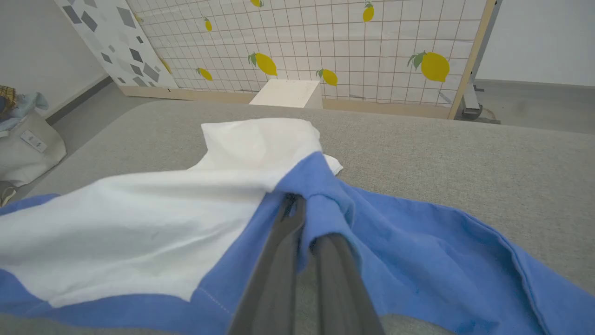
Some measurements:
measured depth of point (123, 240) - 132 millimeters
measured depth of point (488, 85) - 830 millimeters
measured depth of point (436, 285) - 160 millimeters
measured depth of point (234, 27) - 831 millimeters
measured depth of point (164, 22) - 915 millimeters
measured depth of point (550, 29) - 645 millimeters
